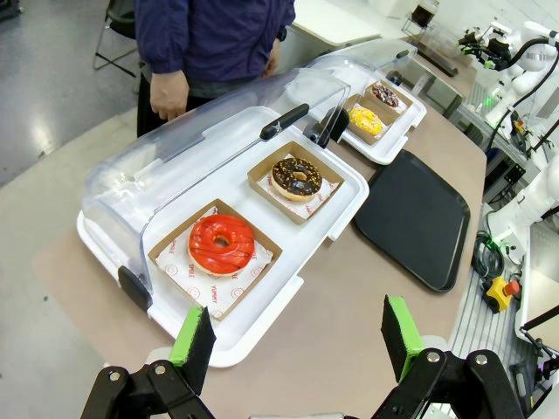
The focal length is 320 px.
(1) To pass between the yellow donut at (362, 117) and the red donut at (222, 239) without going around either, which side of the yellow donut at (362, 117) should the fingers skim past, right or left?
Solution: left
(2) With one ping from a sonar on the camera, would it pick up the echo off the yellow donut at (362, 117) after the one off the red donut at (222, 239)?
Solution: yes
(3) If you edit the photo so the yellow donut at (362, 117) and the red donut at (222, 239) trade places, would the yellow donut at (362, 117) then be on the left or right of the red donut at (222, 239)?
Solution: left
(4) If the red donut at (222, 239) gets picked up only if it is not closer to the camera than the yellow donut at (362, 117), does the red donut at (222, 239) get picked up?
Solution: no
